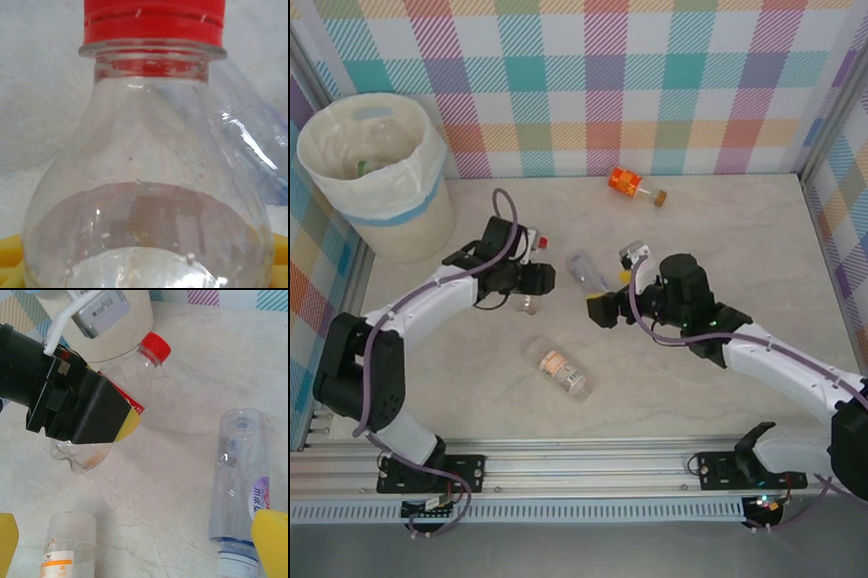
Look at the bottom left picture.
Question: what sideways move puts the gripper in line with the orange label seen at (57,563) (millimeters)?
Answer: left: 75 millimeters

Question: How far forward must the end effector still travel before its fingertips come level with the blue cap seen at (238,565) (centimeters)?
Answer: 6.1 centimeters

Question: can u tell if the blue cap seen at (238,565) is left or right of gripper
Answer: right

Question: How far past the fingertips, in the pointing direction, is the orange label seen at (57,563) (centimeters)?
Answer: 8.6 centimeters

